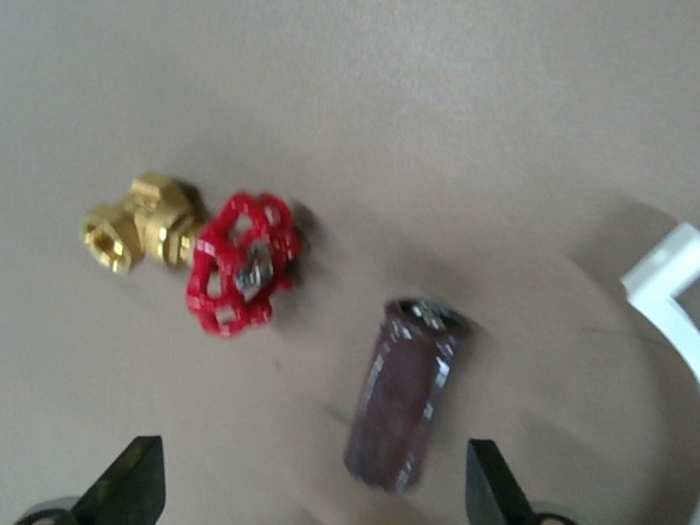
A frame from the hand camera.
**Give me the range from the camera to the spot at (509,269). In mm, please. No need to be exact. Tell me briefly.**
The camera is 181 mm from the spot at (509,269).

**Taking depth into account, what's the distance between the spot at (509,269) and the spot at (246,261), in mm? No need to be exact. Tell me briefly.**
Close to 87 mm.

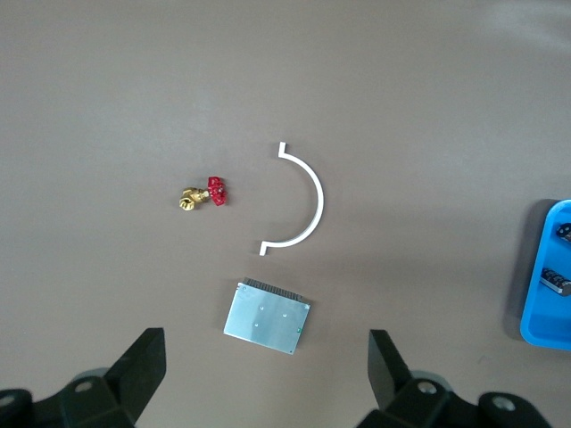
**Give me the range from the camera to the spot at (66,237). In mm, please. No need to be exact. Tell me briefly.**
The camera is 628 mm from the spot at (66,237).

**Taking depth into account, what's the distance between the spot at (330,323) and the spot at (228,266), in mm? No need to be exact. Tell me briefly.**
Close to 216 mm.

